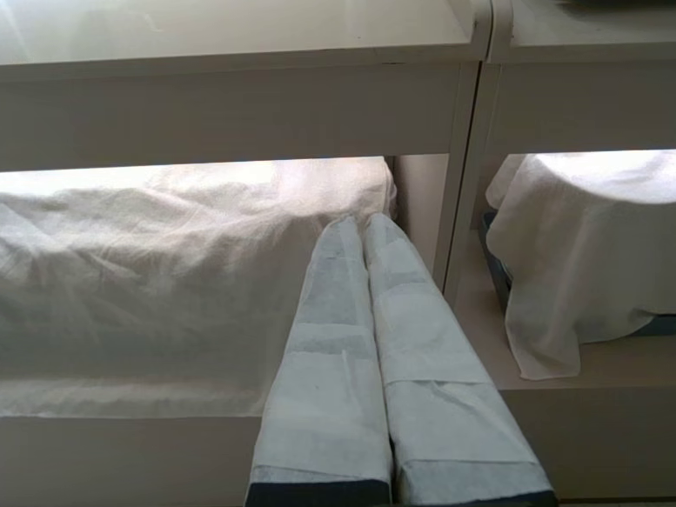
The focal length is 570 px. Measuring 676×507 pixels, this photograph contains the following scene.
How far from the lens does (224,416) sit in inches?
31.67

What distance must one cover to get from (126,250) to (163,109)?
33.0 cm

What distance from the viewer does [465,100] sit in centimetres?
49.3

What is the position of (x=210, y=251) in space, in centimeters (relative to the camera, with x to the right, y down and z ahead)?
(-17.0, -0.2, 75.1)

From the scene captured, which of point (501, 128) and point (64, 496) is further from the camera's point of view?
point (64, 496)

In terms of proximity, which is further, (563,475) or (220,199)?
(563,475)

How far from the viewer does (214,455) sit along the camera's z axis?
898 millimetres

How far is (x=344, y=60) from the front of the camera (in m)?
0.455

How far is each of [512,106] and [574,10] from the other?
0.319 ft

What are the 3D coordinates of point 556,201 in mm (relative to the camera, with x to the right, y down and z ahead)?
(287, -69, 764)

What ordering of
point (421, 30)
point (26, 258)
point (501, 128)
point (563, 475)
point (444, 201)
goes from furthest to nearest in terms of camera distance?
point (563, 475) → point (26, 258) → point (444, 201) → point (501, 128) → point (421, 30)

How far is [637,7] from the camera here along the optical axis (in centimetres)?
50.0

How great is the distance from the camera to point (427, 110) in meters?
0.499

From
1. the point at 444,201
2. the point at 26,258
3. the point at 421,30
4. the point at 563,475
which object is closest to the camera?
the point at 421,30

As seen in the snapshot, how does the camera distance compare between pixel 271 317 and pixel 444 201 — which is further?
pixel 271 317

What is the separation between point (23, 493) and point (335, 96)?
0.941 metres

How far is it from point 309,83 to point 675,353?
69.8 cm

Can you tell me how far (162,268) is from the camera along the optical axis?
0.753 meters

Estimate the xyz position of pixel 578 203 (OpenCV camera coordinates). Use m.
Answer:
(0.307, -0.063, 0.744)

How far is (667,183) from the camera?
738mm

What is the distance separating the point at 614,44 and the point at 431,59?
143 mm

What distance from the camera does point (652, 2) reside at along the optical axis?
1.663 ft

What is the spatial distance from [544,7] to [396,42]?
150 mm
